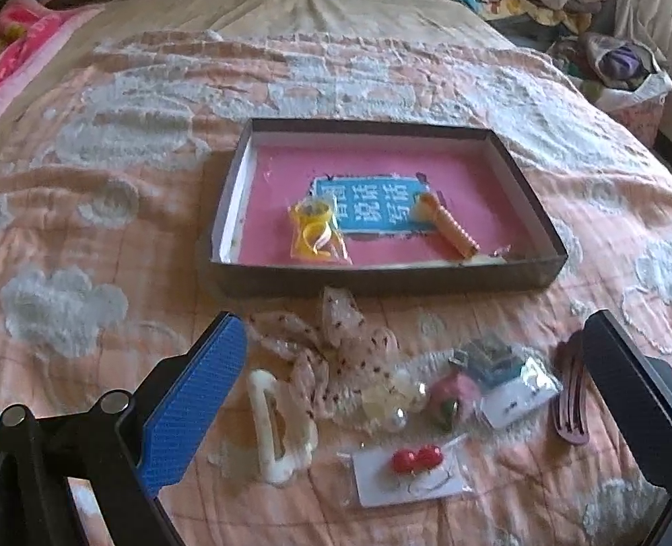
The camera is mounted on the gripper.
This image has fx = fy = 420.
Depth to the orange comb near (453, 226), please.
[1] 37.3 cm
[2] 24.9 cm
1
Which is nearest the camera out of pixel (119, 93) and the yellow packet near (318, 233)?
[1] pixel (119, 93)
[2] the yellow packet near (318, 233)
2
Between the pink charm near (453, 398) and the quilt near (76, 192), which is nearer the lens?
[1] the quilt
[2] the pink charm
2
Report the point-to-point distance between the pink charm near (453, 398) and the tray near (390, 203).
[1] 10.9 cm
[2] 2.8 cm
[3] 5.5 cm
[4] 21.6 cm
4
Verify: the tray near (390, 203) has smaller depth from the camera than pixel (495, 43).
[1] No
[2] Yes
2
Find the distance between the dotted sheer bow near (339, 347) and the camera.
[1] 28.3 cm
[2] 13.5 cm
1
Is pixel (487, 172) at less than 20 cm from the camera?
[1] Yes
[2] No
2
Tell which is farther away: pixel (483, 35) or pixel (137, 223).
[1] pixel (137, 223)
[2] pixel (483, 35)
2
